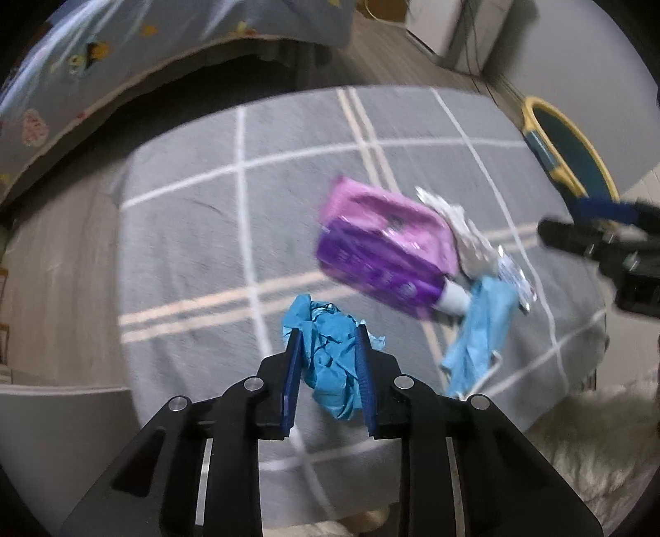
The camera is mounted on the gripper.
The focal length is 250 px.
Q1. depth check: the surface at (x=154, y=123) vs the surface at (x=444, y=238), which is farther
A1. surface at (x=154, y=123)

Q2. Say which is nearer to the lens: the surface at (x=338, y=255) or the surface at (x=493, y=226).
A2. surface at (x=338, y=255)

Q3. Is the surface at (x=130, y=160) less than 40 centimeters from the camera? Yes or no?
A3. yes

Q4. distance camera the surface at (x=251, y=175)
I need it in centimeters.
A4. 20.6

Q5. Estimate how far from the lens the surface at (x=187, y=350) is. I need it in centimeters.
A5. 15.9

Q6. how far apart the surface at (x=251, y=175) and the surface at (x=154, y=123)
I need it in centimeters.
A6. 67.4

